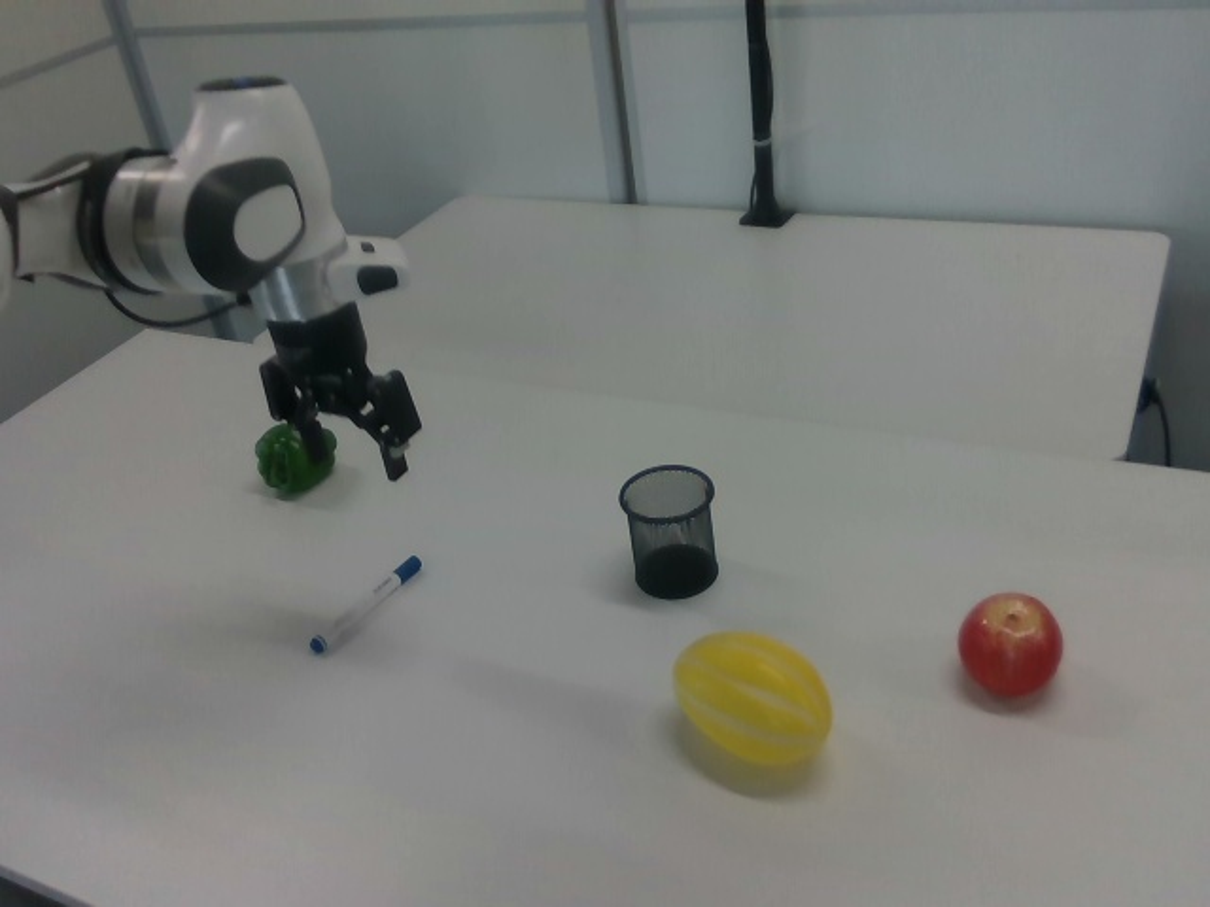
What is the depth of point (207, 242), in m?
0.791
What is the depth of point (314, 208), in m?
0.892
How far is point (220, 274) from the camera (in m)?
0.808
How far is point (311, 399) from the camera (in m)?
0.998
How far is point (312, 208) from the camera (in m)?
0.890
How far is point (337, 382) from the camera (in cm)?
98.2
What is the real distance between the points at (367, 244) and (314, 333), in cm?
8.7
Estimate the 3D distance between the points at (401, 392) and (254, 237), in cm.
20.6
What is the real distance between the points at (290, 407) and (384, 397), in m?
0.136
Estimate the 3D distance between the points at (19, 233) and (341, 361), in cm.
26.3
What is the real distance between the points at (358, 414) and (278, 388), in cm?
9.4
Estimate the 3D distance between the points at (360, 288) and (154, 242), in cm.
17.7
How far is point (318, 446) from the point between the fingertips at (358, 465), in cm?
4.5
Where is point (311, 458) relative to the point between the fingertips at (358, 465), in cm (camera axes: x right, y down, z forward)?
-4.6, -0.7, 1.0
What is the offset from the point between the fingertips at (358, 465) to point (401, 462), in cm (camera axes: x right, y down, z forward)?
4.6, -0.4, -3.6
